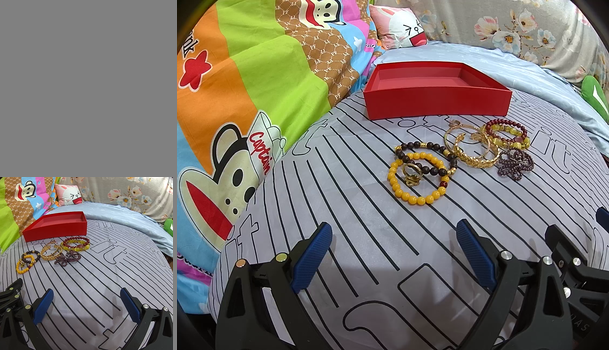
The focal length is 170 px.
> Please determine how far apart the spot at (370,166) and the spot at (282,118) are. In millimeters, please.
About 195 millimeters
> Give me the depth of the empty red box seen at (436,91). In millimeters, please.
About 207 millimeters
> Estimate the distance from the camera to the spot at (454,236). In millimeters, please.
About 119 millimeters
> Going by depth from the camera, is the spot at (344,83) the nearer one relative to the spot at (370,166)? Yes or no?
No
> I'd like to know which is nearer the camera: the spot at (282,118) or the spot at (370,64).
The spot at (282,118)
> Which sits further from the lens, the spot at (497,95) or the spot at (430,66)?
The spot at (430,66)
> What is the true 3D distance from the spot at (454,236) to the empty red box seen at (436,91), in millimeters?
About 189 millimeters
